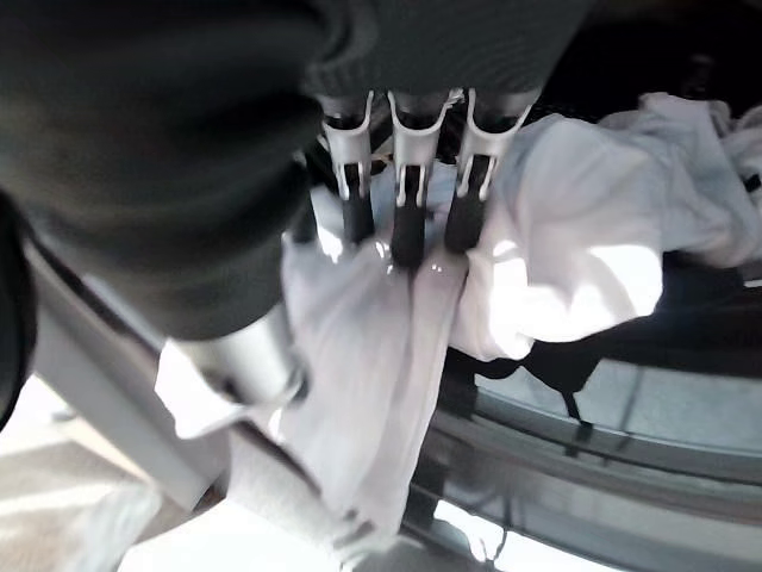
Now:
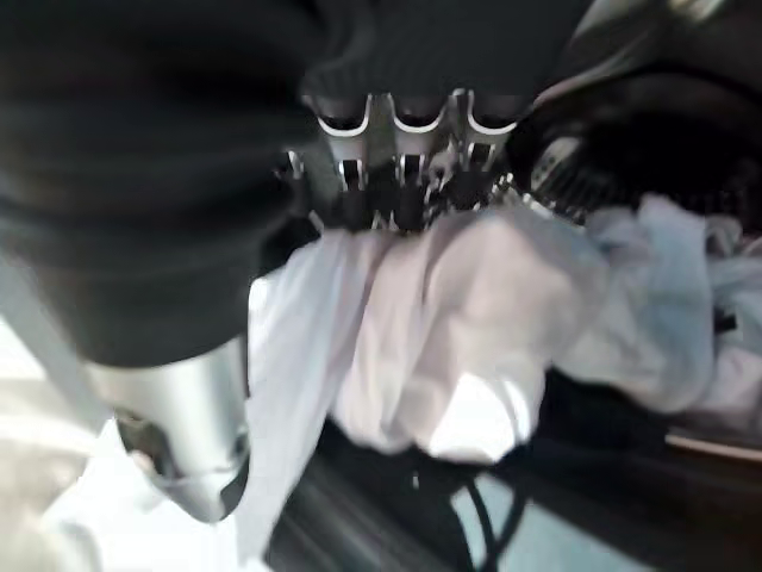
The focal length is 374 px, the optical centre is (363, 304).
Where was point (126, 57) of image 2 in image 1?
on the gripper
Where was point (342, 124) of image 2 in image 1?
on the gripper
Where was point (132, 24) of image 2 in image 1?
on the gripper
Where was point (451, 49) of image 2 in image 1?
on the gripper
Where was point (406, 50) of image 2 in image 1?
on the gripper
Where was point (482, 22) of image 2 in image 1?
on the gripper
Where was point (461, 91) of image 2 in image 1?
on the gripper
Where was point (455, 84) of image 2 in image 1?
on the gripper
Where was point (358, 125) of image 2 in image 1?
on the gripper
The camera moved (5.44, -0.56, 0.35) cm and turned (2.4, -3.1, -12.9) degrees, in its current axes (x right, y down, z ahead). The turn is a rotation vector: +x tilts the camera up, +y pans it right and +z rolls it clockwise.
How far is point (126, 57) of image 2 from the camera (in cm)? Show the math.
Match in image 1: it moves with the camera, so can't triangulate
Depth ≈ 4.0 cm
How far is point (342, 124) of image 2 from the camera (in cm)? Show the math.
Match in image 1: it moves with the camera, so can't triangulate
Depth ≈ 11.3 cm
